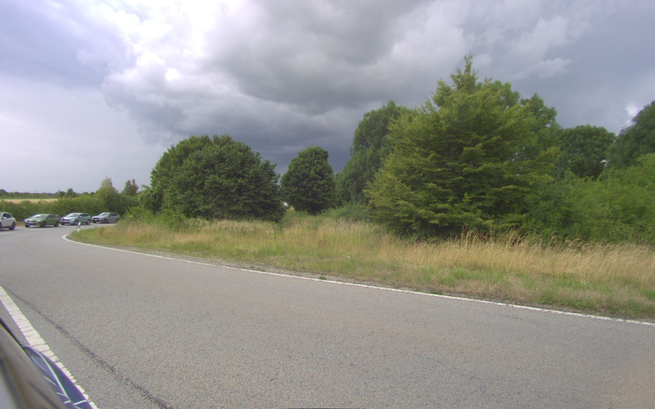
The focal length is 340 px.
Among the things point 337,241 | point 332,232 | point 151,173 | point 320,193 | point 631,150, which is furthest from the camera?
point 320,193

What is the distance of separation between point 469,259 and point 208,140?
30.9 m

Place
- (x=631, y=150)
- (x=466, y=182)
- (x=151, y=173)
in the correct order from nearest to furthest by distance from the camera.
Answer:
(x=466, y=182), (x=631, y=150), (x=151, y=173)

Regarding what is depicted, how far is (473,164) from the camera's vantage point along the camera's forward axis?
1288 cm

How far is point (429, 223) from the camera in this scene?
1385cm

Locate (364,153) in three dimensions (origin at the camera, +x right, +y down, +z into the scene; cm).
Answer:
(310, -357, 2512)

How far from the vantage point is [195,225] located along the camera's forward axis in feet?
68.9

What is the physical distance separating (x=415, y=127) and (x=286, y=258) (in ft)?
22.3

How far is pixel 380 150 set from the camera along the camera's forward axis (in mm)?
23908

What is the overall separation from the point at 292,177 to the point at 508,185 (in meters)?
38.0

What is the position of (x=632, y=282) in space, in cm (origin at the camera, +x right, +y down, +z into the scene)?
(557, 138, 610)

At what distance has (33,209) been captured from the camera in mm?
48340

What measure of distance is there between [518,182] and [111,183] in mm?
71592

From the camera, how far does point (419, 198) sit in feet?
39.8

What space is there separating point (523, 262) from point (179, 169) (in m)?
25.9

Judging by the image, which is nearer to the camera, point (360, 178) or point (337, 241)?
point (337, 241)

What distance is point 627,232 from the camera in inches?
430

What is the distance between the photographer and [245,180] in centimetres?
2476

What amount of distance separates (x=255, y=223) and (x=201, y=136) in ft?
53.7

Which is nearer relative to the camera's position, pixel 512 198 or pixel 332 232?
pixel 512 198

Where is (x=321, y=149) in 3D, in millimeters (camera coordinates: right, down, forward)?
(-64, -8080, 52408)

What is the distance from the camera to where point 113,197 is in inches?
2533

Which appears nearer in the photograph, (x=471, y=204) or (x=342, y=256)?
(x=342, y=256)
